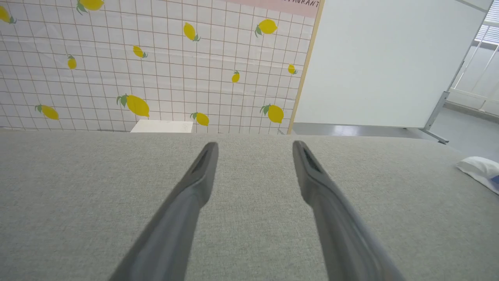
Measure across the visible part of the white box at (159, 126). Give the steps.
Real span ≈ 23.2 cm
Edge pixels: (134, 126), (192, 126)
Span in the image = 192 - 134 = 58 px
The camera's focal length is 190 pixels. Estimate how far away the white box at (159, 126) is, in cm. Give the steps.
Depth = focal length * real span / span in the image = 190 * 23.2 / 58 = 76.0 cm
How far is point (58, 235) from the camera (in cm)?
15.5
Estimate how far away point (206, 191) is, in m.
0.083
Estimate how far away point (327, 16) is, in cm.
87.7
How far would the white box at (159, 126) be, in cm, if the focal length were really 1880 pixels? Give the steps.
Depth = focal length * real span / span in the image = 1880 * 23.2 / 58 = 752.0 cm
